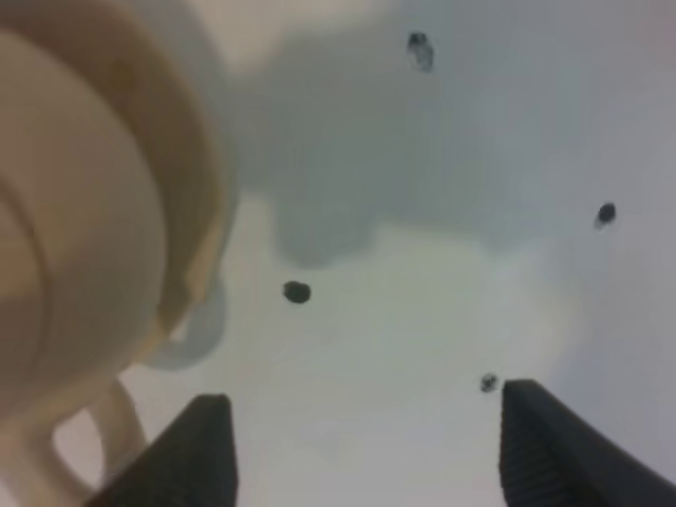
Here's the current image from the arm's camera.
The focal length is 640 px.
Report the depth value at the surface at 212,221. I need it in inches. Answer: The surface at 212,221 sits about 6.4 inches away.
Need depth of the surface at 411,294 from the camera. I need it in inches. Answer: Maybe 7.2 inches.
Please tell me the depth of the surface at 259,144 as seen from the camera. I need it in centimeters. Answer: Around 16.1 centimeters.
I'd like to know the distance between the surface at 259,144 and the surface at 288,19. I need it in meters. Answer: Looks like 0.030 meters.
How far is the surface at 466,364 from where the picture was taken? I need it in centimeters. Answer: 19.4 centimeters from the camera.
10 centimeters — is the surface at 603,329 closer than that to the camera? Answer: No.
